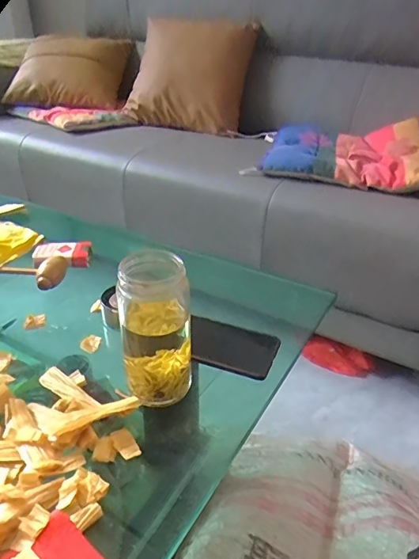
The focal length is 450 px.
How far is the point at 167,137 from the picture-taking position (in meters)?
1.227

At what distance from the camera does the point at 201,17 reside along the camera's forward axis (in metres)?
1.277

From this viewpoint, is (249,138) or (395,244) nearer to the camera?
(395,244)

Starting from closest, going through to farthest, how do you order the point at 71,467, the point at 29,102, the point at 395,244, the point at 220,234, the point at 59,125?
the point at 71,467
the point at 395,244
the point at 220,234
the point at 59,125
the point at 29,102

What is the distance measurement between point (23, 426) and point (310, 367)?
842 mm

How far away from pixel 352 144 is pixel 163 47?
0.625m

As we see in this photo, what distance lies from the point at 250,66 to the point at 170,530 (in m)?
1.178

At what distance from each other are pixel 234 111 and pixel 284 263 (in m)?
0.504

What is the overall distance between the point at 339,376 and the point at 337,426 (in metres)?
0.154

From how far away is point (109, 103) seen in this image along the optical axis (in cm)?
138.0

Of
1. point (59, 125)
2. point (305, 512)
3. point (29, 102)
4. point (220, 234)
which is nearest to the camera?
point (305, 512)

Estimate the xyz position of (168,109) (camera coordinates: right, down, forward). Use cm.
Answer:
(-12.0, -49.8, 131.9)

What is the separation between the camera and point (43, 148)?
1228 millimetres

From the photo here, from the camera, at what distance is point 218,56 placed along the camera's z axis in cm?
124.8

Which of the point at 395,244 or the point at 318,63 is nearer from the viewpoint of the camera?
the point at 395,244

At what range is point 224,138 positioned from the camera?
49.49 inches

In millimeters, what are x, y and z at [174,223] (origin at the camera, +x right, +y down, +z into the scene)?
(-89, -141, 1140)

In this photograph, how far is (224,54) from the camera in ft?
4.077

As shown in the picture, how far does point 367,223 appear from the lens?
0.902 metres

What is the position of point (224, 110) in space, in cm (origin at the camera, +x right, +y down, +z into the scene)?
(4.1, -47.8, 127.3)

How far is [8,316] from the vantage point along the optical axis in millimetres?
1038

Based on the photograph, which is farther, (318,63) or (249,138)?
(249,138)

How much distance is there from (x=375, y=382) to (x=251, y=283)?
601 mm
